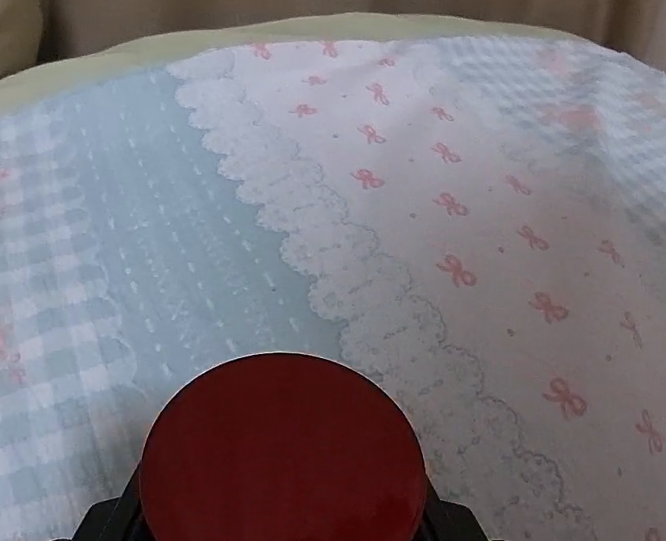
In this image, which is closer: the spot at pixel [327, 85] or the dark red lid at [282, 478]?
the dark red lid at [282, 478]
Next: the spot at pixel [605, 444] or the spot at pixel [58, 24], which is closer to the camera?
the spot at pixel [605, 444]
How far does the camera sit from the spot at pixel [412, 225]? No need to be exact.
0.19 m
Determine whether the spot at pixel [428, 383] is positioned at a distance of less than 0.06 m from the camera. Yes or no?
no
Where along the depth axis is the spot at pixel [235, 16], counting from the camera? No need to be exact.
0.40 m
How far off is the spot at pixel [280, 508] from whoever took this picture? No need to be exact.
0.08 m
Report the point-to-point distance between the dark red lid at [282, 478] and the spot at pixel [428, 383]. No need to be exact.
0.07 m
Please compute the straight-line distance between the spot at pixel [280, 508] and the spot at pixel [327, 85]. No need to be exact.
0.23 m
